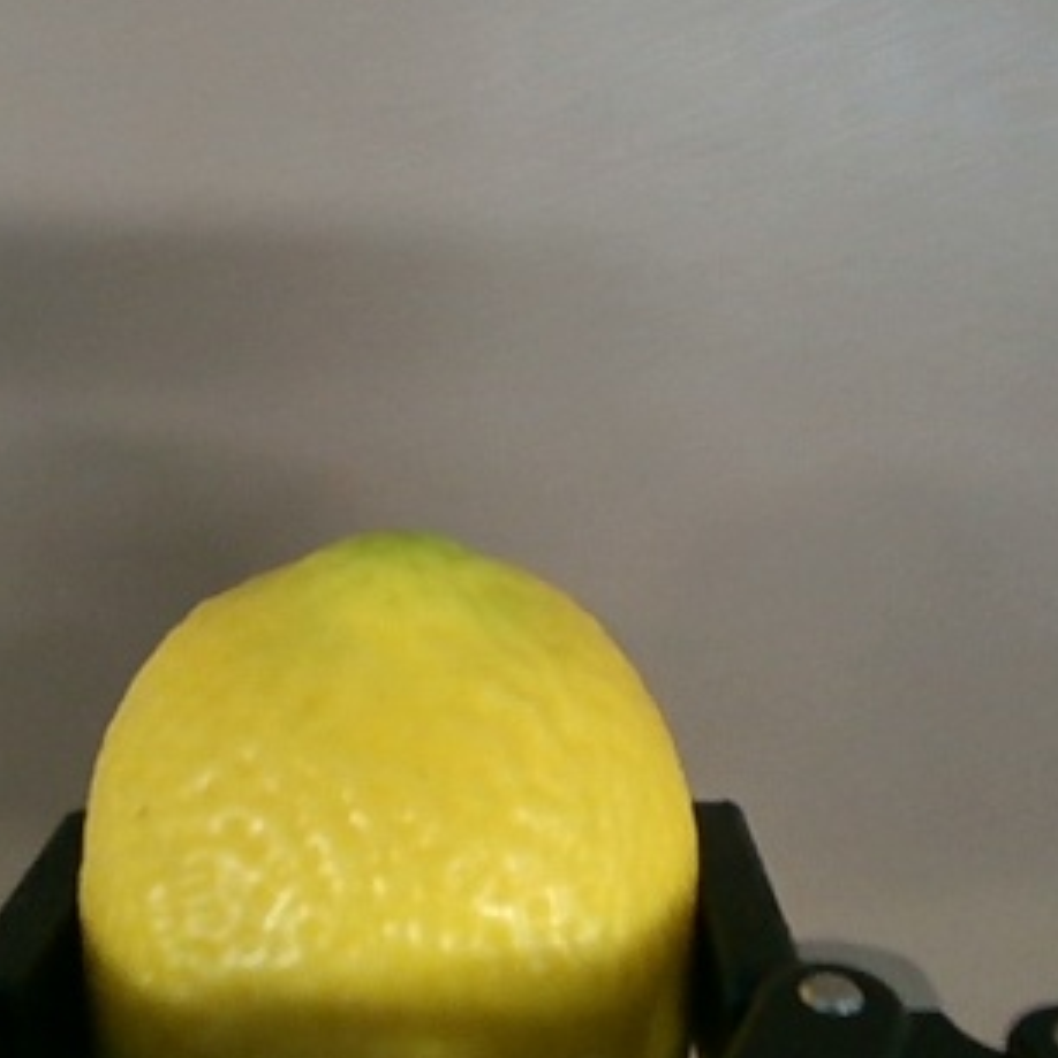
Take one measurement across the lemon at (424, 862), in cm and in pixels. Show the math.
True size ≈ 5.8 cm
Opposite edges: (84, 862), (693, 862)
Apparent size = 693 − 84 = 609 px
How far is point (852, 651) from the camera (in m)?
0.241
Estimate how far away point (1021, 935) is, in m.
0.250
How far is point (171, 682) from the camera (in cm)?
13.2
